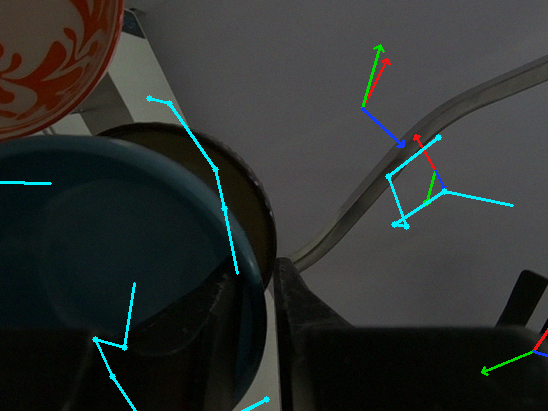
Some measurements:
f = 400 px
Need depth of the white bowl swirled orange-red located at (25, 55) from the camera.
About 7.1 inches.
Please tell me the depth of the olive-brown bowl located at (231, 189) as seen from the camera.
About 7.1 inches.
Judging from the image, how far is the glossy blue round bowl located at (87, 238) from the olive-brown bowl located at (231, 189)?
About 2.5 inches.
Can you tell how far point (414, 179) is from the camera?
About 22.6 inches.
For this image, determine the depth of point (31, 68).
About 7.1 inches.
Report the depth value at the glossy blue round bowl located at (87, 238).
About 6.4 inches.
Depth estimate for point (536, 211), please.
About 22.2 inches.
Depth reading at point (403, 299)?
About 24.6 inches.
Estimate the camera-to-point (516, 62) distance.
About 20.5 inches.
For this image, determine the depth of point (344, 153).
About 22.6 inches.
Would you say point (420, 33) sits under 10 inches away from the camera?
No.
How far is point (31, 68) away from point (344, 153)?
About 17.6 inches.
